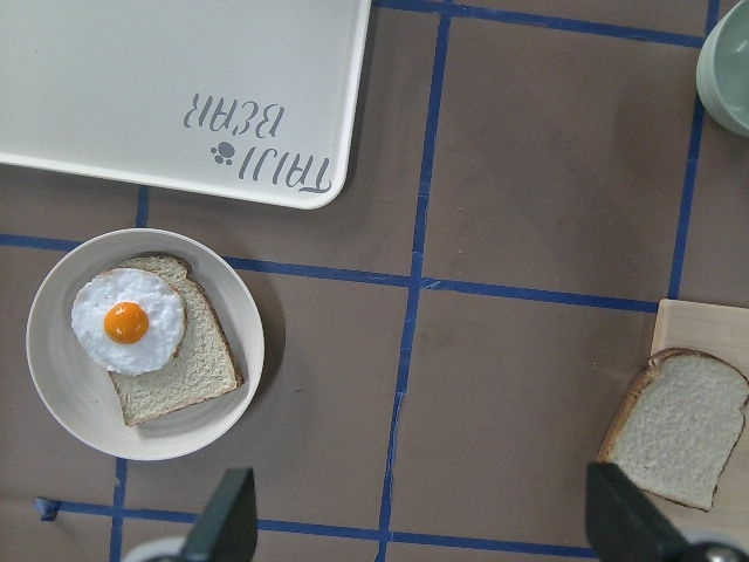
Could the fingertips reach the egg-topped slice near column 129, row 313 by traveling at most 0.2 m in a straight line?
no
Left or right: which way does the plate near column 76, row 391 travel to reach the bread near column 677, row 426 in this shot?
right
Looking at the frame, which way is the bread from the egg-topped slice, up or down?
down
